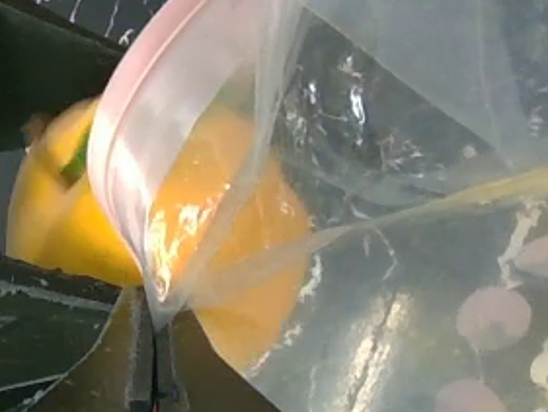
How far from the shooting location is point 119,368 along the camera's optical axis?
99mm

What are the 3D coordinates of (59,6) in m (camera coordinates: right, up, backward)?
(-0.146, 0.136, -0.507)

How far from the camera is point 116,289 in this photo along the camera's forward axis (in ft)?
0.510

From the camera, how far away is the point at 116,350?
10.5cm

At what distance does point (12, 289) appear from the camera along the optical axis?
143 millimetres

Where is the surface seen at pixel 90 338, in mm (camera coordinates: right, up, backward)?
(-38, -27, -155)

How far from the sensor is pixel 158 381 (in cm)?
10.0

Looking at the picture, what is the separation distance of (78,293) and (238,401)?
6.9 cm

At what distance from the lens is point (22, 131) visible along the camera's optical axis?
0.765 feet

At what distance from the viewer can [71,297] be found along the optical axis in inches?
5.82

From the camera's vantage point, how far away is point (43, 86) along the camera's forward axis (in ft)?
0.726

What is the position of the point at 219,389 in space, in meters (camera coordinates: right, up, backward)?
(-0.007, -0.022, -0.093)

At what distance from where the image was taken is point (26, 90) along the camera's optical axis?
8.77 inches
